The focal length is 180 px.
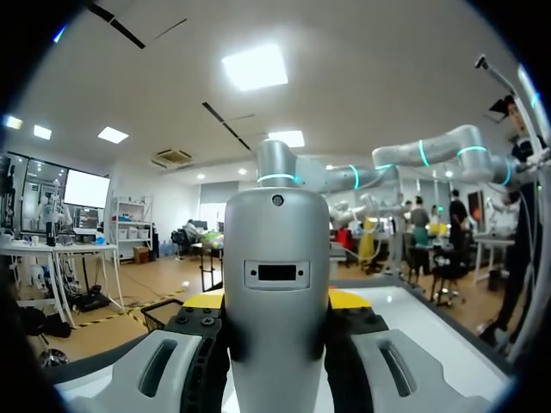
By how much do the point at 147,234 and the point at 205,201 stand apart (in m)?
2.231

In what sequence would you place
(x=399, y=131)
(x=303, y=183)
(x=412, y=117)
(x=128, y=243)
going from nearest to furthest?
(x=303, y=183)
(x=412, y=117)
(x=399, y=131)
(x=128, y=243)

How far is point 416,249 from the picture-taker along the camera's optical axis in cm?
189.1

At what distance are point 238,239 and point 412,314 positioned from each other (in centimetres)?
49.7

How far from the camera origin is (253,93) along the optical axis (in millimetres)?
1947

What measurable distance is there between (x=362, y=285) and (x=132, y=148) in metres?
4.473

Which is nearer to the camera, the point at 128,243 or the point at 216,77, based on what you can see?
the point at 216,77

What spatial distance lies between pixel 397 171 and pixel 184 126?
3.071 meters

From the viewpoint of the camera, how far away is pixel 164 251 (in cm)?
438.4

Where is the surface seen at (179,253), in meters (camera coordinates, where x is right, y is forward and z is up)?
(-2.829, 4.508, -1.145)

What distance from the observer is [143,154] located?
3.216m

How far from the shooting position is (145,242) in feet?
12.446

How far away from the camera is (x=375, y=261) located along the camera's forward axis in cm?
347.9

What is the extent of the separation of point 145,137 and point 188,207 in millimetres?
3133

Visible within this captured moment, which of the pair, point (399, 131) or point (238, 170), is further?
point (238, 170)

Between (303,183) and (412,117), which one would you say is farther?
(412,117)

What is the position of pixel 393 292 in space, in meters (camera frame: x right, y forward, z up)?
(0.386, 0.488, -0.272)

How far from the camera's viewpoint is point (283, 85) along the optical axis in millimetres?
1813

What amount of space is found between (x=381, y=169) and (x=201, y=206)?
5785 mm

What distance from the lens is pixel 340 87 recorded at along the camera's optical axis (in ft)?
5.805

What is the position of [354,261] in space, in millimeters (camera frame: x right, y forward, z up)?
(1858, 4184, -1230)

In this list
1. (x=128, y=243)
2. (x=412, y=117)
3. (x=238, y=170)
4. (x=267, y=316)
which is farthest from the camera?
(x=238, y=170)

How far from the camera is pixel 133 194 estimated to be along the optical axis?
354.9 centimetres
